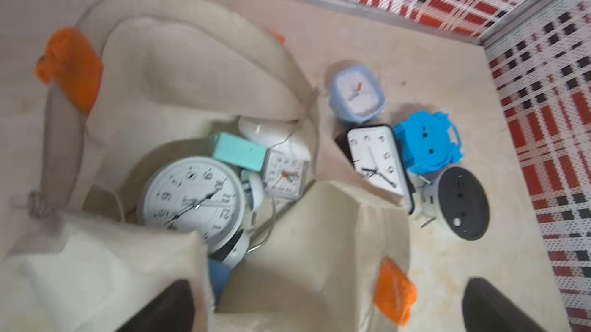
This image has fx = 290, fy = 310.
Q: To centre the round white clock at 195,197 in view, should the wrist camera pan left or right?
A: left
Q: Would a coin placed midway between the round white clock at 195,197 and the small square clock at 285,173 be on the right of the small square clock at 285,173 in the photo?
A: no
